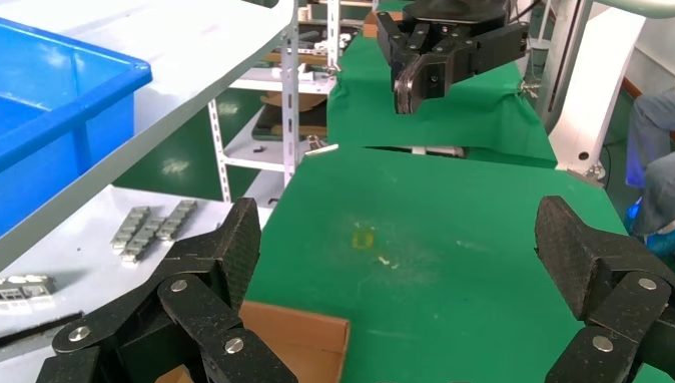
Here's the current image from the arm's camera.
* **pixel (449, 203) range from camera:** 78.8 cm
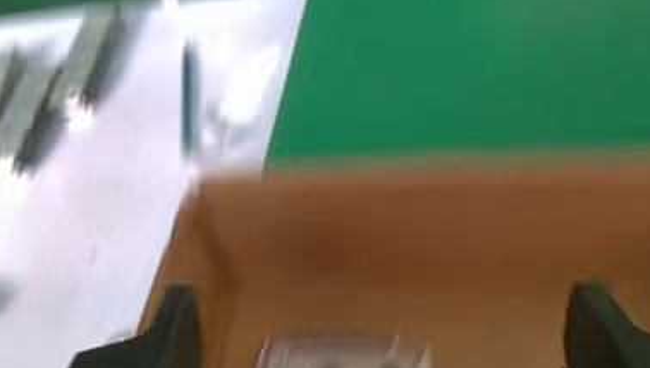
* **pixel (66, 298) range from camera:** 46.5 cm
